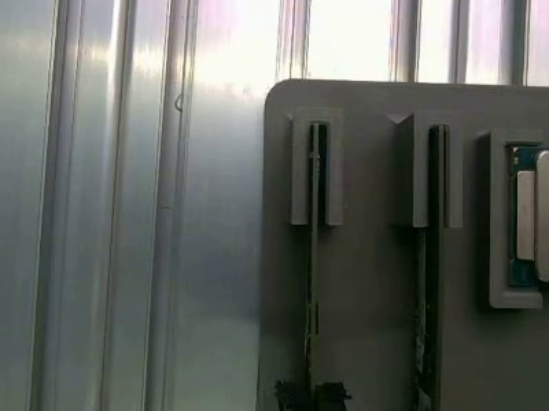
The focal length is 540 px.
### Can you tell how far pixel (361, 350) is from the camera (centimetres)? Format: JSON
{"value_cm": 18.2}

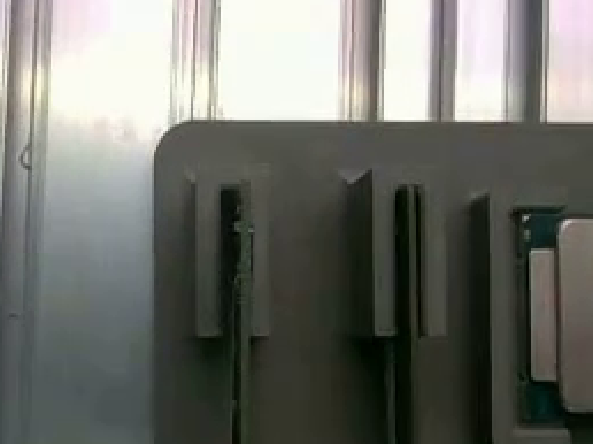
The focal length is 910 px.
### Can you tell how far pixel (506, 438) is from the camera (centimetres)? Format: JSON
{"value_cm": 20.0}

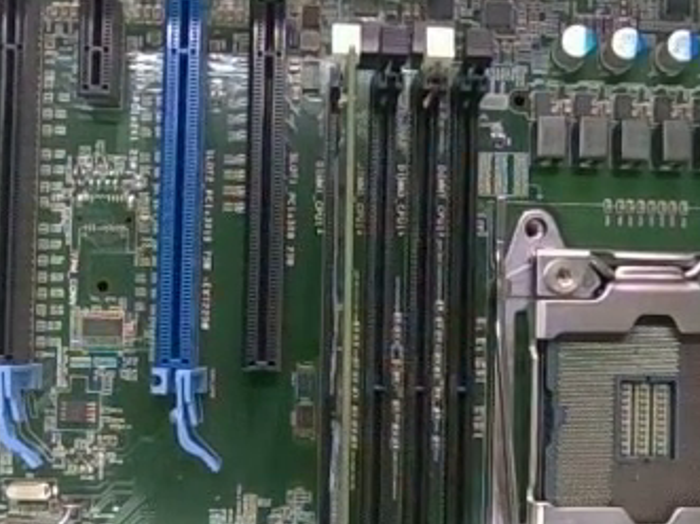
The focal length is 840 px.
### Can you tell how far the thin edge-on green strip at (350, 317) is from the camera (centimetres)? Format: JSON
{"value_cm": 20.4}

